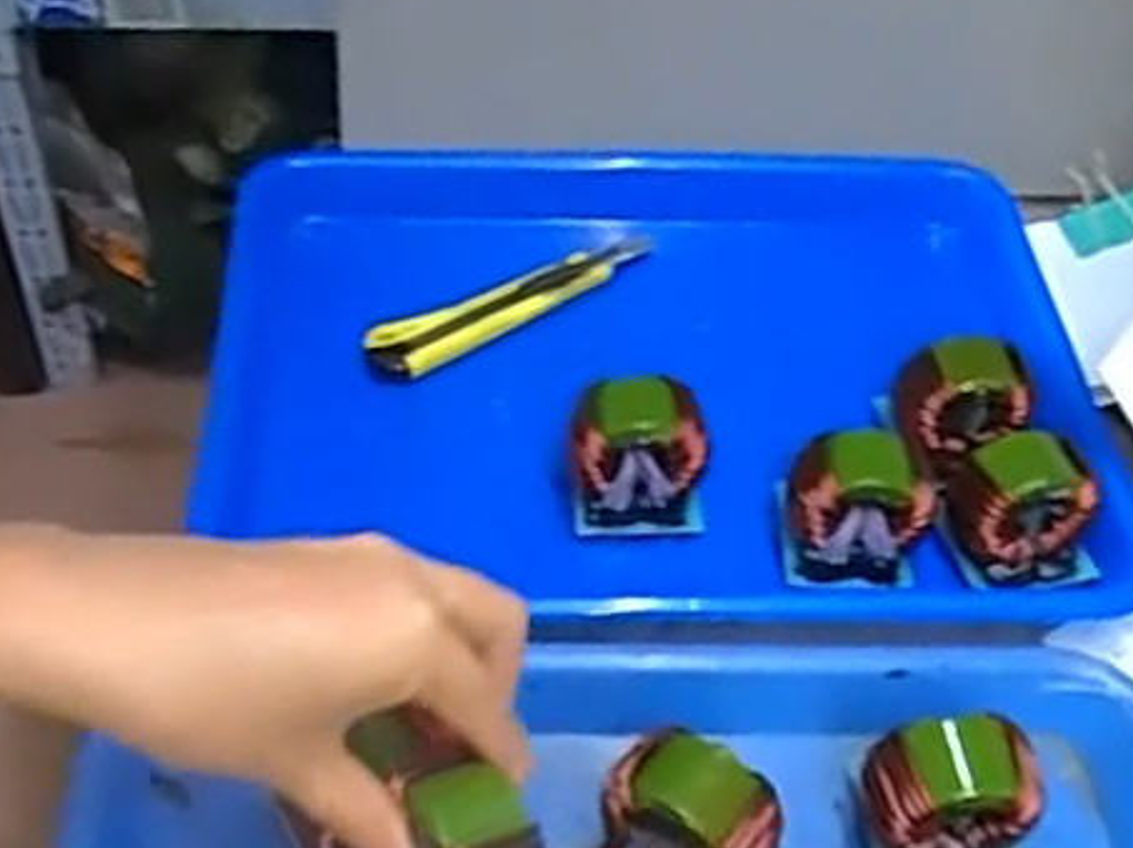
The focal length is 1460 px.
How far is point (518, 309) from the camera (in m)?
0.593
